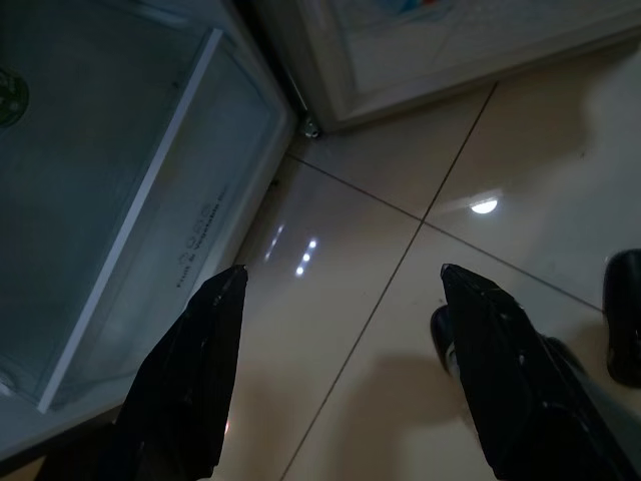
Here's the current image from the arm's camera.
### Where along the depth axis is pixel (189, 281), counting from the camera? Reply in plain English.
56.2 cm from the camera.

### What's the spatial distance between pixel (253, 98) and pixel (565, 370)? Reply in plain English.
They're about 49.7 cm apart.

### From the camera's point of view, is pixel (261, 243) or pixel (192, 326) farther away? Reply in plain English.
The farther one is pixel (261, 243).

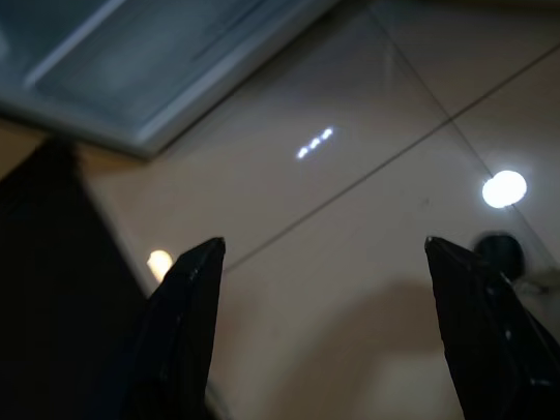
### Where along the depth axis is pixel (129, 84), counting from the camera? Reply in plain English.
53.5 cm from the camera.

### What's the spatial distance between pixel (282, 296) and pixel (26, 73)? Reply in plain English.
They're about 41.9 cm apart.

